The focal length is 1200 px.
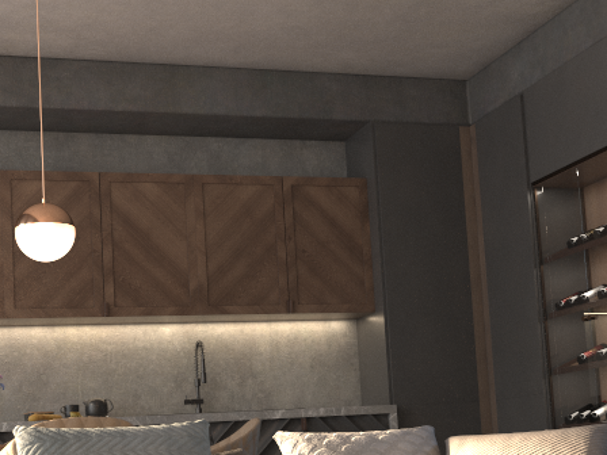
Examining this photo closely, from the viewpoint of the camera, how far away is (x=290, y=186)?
7.52 m

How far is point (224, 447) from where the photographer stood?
4626 mm

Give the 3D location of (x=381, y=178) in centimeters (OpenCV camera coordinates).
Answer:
(49, -31, 755)

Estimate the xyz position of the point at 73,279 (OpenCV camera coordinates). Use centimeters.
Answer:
(-133, 31, 700)

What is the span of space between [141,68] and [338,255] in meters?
1.65

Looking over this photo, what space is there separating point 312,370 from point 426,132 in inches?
66.7

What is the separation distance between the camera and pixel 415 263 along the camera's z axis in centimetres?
750

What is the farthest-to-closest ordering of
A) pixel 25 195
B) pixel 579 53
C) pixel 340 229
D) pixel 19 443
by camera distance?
1. pixel 340 229
2. pixel 25 195
3. pixel 579 53
4. pixel 19 443

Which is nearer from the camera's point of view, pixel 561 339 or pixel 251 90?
pixel 561 339

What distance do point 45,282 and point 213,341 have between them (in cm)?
116

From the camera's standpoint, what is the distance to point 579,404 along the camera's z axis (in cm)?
652

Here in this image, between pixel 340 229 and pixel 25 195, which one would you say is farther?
pixel 340 229

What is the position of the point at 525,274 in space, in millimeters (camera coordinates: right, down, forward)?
(1316, 278, 7076)

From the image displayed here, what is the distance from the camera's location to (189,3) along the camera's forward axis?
21.0 feet

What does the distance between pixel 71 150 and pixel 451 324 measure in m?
2.60

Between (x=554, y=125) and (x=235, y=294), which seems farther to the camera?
(x=235, y=294)

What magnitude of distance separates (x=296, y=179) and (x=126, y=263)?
3.95 feet

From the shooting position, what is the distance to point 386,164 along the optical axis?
24.9 ft

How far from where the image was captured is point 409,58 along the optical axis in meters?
7.44

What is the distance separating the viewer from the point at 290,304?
7347 mm

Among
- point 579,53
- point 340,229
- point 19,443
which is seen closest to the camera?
point 19,443

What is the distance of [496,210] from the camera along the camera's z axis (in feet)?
24.4

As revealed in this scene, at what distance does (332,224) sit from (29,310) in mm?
1949
